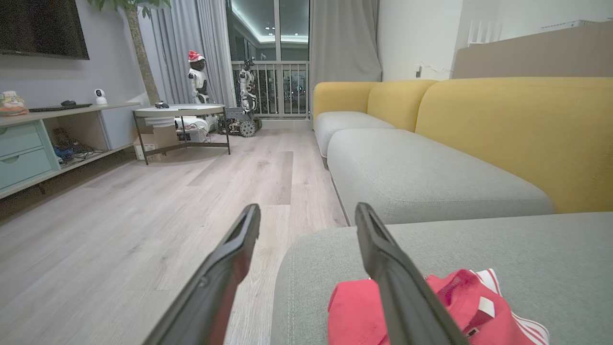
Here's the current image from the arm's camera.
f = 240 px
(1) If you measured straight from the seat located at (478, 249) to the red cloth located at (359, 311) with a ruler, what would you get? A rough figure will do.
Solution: Around 0.3 meters, point to point.
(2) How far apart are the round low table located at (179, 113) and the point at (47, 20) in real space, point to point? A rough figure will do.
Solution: Close to 1.0 meters.
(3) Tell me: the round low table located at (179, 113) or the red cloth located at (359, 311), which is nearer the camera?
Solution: The red cloth is closest.
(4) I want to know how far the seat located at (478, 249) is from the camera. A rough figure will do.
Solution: I'd estimate 0.4 meters.
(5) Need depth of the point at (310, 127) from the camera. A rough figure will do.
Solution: Looks like 3.6 meters.
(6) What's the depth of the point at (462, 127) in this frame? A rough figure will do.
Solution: 1.1 meters from the camera.
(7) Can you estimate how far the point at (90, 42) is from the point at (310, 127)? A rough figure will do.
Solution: Best guess: 2.5 meters.
